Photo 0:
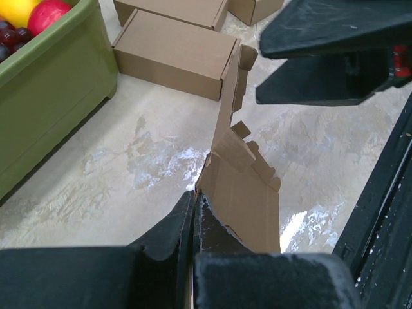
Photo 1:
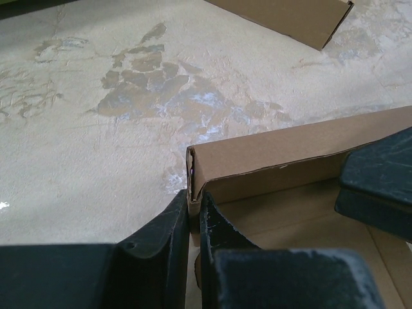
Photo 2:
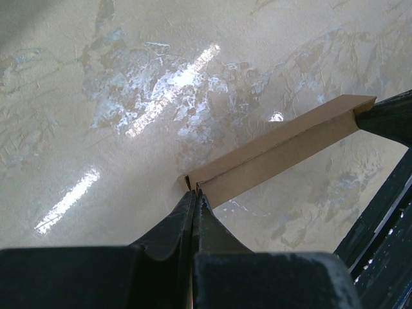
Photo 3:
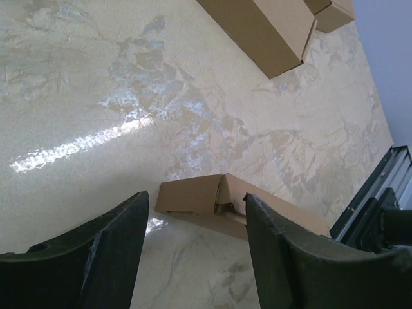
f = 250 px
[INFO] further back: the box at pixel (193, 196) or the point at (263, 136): The point at (263, 136)
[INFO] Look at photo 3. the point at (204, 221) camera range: 19.7 centimeters
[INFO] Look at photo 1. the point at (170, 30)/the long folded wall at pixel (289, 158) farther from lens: The point at (170, 30)
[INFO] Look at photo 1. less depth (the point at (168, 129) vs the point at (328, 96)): The point at (168, 129)
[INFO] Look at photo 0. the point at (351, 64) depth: 18.7 centimeters
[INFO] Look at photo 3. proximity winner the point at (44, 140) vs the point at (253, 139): The point at (44, 140)
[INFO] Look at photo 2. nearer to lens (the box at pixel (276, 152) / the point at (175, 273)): The point at (175, 273)
